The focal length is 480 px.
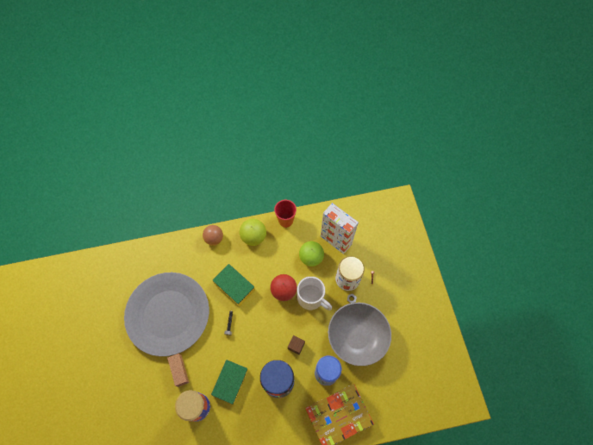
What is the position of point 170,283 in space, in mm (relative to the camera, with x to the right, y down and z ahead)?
(-383, 184, 1443)

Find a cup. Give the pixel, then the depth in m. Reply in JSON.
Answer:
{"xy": [285, 212], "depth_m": 1.533}

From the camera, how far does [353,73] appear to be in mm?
2673

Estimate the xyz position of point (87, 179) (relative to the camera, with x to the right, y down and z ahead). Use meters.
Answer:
(-1.057, -0.216, 2.412)

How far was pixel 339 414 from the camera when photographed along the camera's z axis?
4.191 ft

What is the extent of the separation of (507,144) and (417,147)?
0.457 metres

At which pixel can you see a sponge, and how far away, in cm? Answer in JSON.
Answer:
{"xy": [229, 382], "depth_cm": 131.3}

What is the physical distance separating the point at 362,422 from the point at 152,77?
2.166 m

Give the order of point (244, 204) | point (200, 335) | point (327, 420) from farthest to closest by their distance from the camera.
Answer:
point (244, 204), point (200, 335), point (327, 420)

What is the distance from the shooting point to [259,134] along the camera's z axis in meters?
2.516

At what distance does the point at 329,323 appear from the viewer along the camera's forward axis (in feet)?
4.430

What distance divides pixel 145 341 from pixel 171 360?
0.352ft

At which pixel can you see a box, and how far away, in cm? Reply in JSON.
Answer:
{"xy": [177, 370], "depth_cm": 131.8}

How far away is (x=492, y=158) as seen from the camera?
2.459 metres

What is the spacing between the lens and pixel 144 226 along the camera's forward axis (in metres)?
2.310

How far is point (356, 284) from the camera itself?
1.393 m

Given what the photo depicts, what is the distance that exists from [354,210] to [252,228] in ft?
1.116

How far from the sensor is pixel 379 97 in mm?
2609

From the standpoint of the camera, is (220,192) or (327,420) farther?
(220,192)

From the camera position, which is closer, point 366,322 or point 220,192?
point 366,322

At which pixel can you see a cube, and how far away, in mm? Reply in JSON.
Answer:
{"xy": [296, 345], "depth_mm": 1344}
